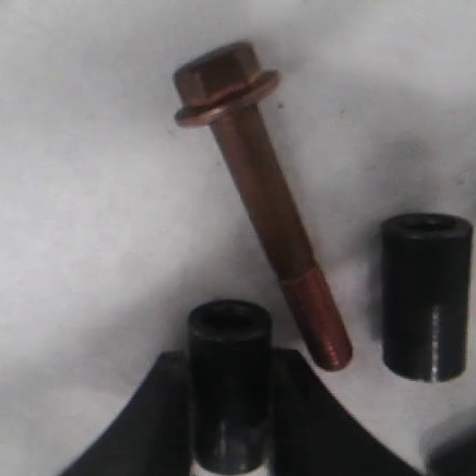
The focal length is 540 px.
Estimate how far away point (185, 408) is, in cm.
9.8
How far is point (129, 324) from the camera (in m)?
0.117
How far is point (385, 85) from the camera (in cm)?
11.0
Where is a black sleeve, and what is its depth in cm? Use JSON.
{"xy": [228, 420], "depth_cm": 10.6}
